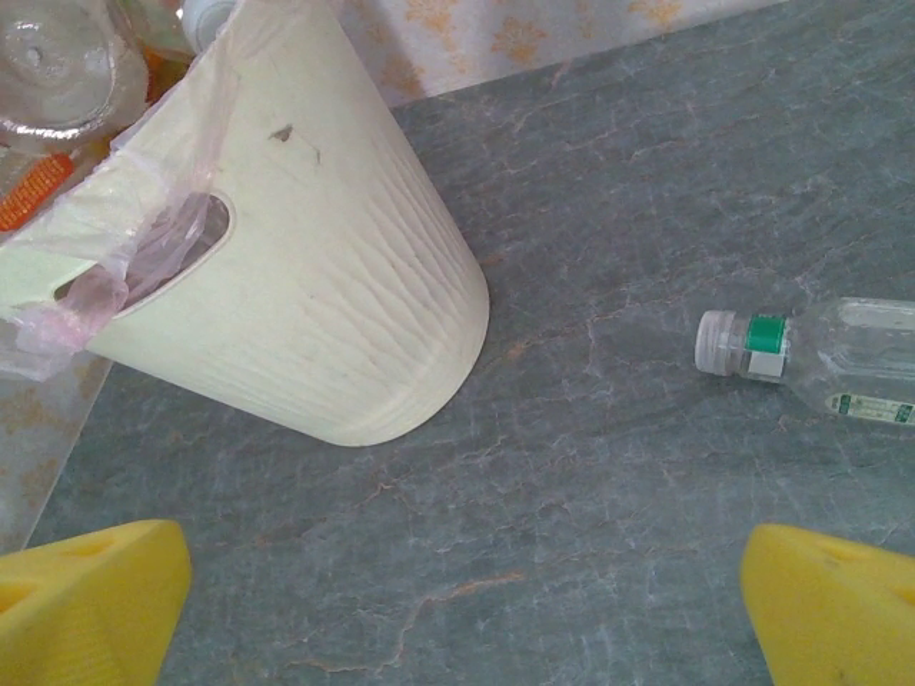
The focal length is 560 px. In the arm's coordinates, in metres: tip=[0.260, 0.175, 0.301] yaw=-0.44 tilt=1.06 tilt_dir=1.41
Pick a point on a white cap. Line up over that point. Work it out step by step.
White cap: pixel (712, 339)
Spot straight below the gripper: (689, 636)
Offset right in the picture ≈ 0.051 m
Offset up in the picture ≈ 0.157 m
Picture right, in the arm's axes = (cos(yaw), sin(yaw)) = (cos(-0.44), sin(-0.44)) = (0.905, -0.426)
Picture up, in the arm's axes = (-sin(yaw), cos(yaw)) = (0.426, 0.905)
Move = offset right × picture right + offset up × picture up = 0.051 × (0.905, -0.426) + 0.157 × (0.426, 0.905) = (0.113, 0.120) m
New position = tip + move = (0.260, 0.175) + (0.113, 0.120) = (0.373, 0.295) m
Length of the move = √(0.113² + 0.120²) = 0.165 m
Already lined up (within 0.02 m)? 0.165 ≥ 0.02, so no
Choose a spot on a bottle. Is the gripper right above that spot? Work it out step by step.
Bottle: pixel (844, 356)
Spot straight below the gripper: (689, 636)
Offset right in the picture ≈ 0.111 m
Offset up in the picture ≈ 0.126 m
Picture right, in the arm's axes = (cos(yaw), sin(yaw)) = (cos(-0.44), sin(-0.44)) = (0.905, -0.426)
Picture up, in the arm's axes = (-sin(yaw), cos(yaw)) = (0.426, 0.905)
Move = offset right × picture right + offset up × picture up = 0.111 × (0.905, -0.426) + 0.126 × (0.426, 0.905) = (0.154, 0.067) m
New position = tip + move = (0.260, 0.175) + (0.154, 0.067) = (0.414, 0.242) m
Length of the move = √(0.154² + 0.067²) = 0.168 m
Lined up (within 0.02 m)? 0.168 ≥ 0.02, so no
